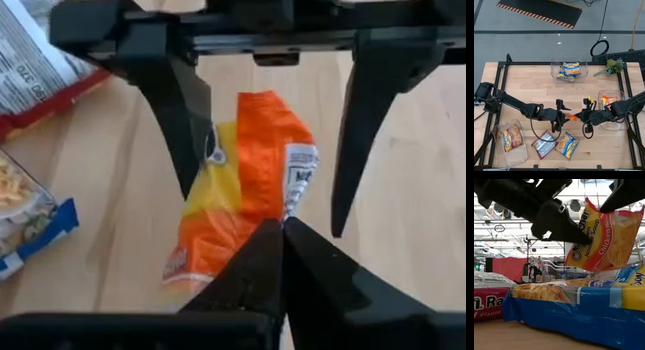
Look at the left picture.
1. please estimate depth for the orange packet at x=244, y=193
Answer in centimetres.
13.1 centimetres
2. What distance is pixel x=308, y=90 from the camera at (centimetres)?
36.8 centimetres
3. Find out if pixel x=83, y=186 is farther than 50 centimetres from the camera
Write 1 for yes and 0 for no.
0
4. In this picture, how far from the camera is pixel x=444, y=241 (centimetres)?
33.1 centimetres
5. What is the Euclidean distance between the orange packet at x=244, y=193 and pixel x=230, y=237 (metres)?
0.016 metres
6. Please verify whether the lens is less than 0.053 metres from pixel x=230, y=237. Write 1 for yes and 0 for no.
0
